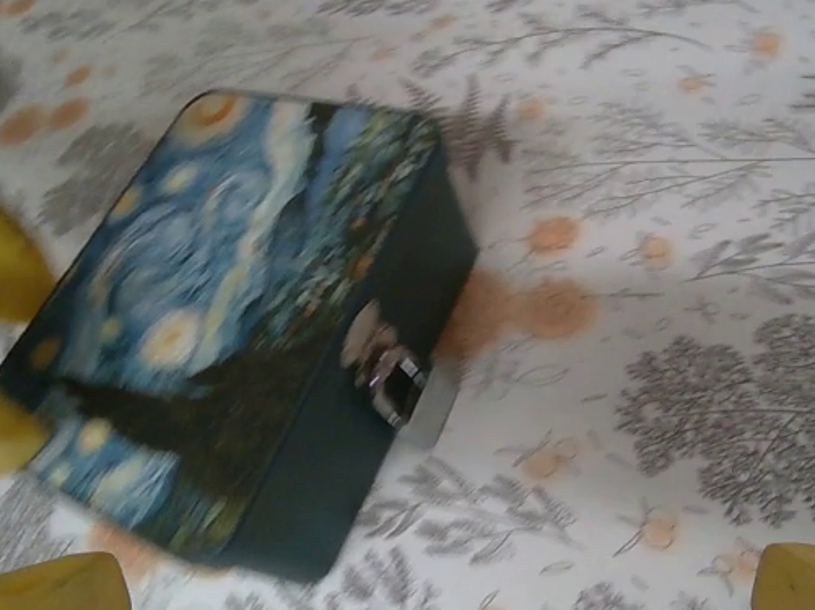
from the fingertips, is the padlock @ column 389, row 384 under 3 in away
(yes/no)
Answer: no
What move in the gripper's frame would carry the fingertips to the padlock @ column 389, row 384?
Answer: 0.6 in left / 1.6 in down / 5.1 in forward
